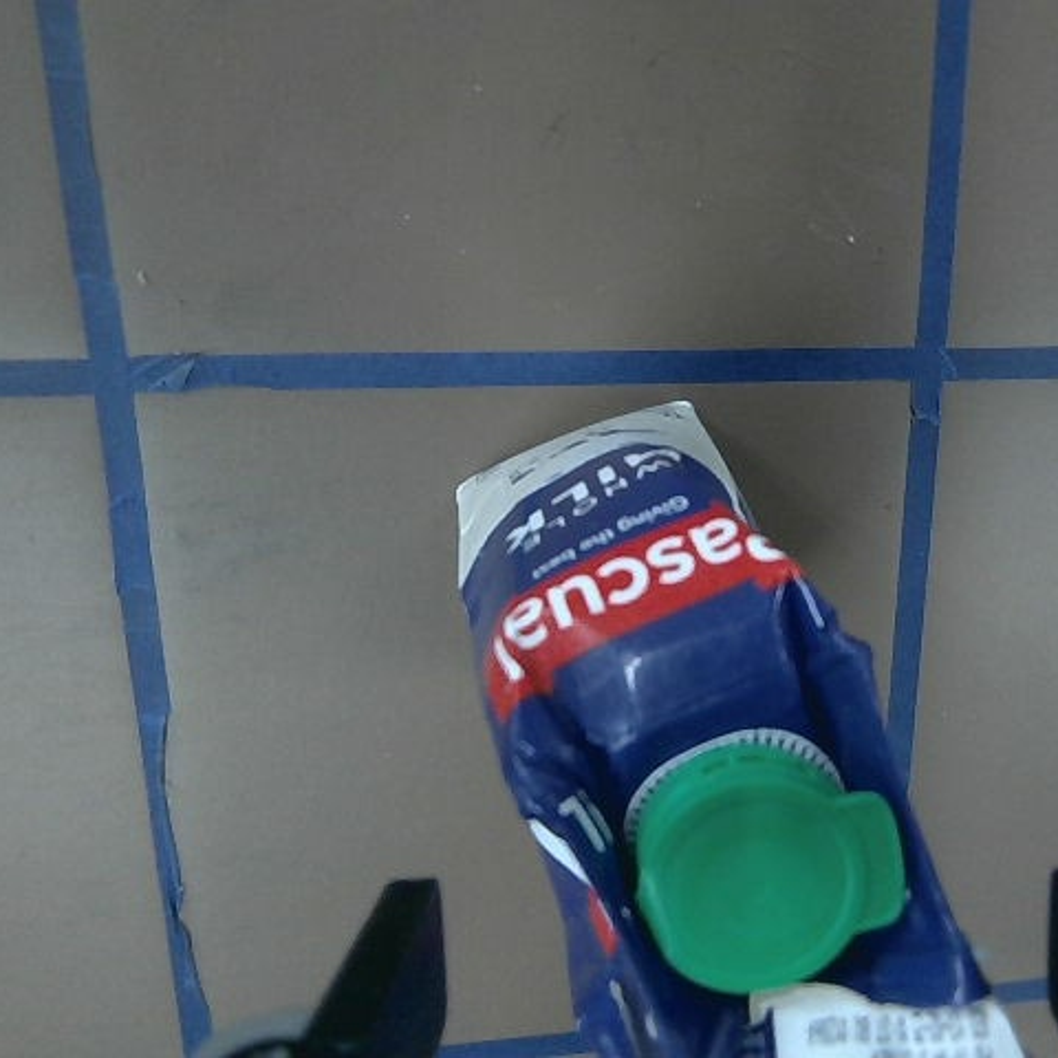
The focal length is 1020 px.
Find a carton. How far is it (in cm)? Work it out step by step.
Location: (660, 642)
Edges: (537, 843), (881, 712)
Size in pixels = √((881 − 537)² + (843 − 712)²) = 368 px
Real size ≈ 4.8 cm
Distance from the camera = focal length × real size / size in pixels = 1020 × 4.8 / 368 = 13.3 cm
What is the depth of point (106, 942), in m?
0.324
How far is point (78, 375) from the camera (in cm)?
27.7
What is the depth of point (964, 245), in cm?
30.6
